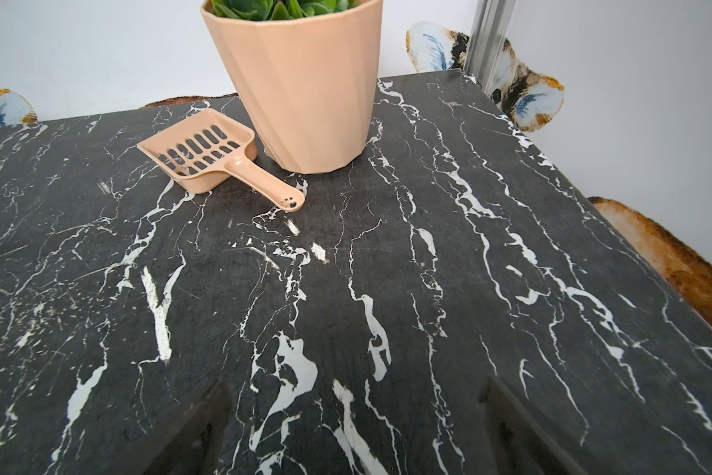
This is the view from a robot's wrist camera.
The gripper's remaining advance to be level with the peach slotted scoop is 22.1 centimeters.
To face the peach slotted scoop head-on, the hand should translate 16.5 centimeters to the left and 3.4 centimeters up.
